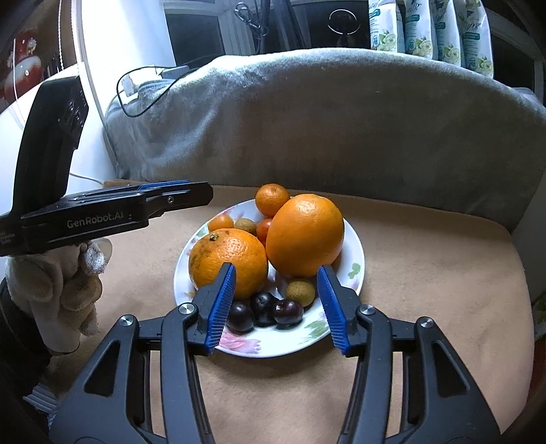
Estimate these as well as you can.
Next, the distance between the surface at (310, 182) and the floral plate at (355, 253). A rough figure will do.
0.11 m
please estimate depth for the floral plate at (355, 253)
A rough figure will do.
0.17 m
Tell me how far into the scene the surface at (384, 266) sits, measured from the camera. A rough figure will do.
0.18 m
what depth is the surface at (349, 171) at
A rough figure will do.
0.22 m
Could you estimate how far the surface at (338, 103) is from the camera? A rough figure will do.
0.18 m
Need to know if the surface at (124, 246) is further from the camera than the surface at (434, 255).
Yep
In three-dimensional space, how far apart are the surface at (384, 266) and the surface at (349, 171)? A rough figure will do.
0.11 m
how far away is the surface at (310, 182) from the camera in this shot
A rough figure will do.
0.25 m
